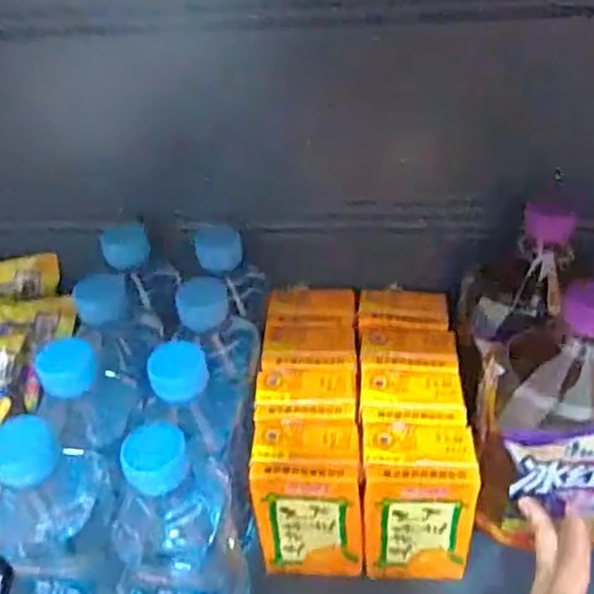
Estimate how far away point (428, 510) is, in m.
0.401
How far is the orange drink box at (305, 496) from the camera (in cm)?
43.2
